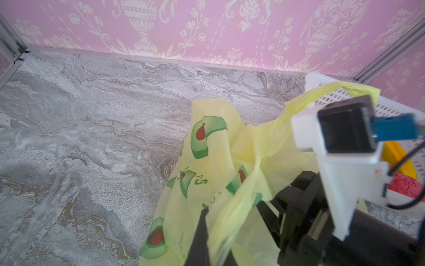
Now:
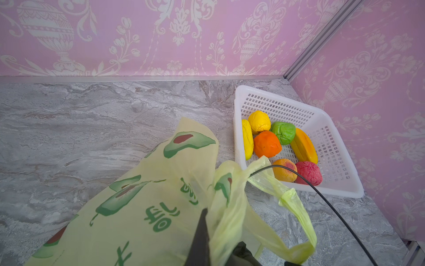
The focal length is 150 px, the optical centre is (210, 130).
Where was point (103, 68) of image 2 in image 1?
[171, 51]
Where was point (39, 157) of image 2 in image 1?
[115, 115]
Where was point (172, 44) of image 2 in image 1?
[237, 30]
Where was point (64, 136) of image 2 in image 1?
[136, 102]
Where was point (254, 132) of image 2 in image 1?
hidden
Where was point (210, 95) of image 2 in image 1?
[268, 86]
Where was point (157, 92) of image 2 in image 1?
[215, 77]
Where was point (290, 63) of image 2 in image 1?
[367, 63]
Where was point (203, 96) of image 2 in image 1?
[261, 86]
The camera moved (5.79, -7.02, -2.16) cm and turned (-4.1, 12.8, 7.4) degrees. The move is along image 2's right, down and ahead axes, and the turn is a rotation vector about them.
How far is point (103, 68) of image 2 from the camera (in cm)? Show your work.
Same point in image 1: (171, 51)
Lens distortion: small, but non-square pixels can throw off triangulation
Depth by eye ≈ 42.9 cm
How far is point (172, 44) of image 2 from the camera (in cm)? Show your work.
Same point in image 1: (237, 30)
Lens distortion: small, but non-square pixels can throw off triangulation
Depth by eye ≈ 44.2 cm
